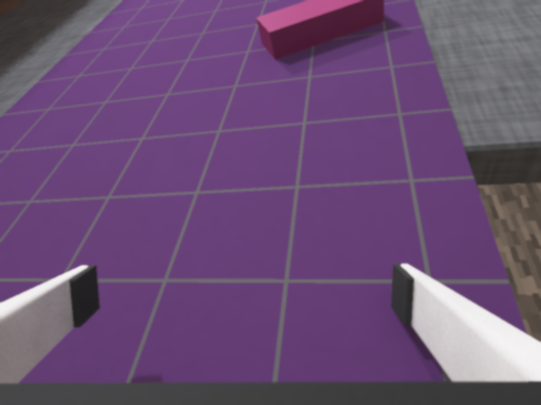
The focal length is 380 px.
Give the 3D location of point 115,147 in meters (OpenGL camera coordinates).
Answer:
(-0.105, 0.038, -0.258)

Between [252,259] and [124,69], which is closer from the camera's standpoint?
[252,259]

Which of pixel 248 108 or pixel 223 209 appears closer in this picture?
pixel 223 209

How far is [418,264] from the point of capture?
0.15 meters

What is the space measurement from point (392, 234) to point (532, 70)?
0.496 ft

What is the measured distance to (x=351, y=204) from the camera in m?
0.18

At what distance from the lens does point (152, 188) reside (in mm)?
219

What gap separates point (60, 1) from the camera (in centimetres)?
58.7

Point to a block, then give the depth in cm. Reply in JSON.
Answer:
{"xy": [316, 23], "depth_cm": 29.0}

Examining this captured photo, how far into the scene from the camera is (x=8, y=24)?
0.55m

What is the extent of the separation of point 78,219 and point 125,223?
1.23 inches

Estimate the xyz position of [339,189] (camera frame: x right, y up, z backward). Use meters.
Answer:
(0.034, 0.007, -0.188)

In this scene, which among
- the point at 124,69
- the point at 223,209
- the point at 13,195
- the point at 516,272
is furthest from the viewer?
the point at 516,272

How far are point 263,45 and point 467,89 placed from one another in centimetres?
16.9

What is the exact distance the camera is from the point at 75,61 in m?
0.39

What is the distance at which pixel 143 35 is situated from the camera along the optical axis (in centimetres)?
40.1

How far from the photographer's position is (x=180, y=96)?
0.949 feet

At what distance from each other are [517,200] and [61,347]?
101.2 cm
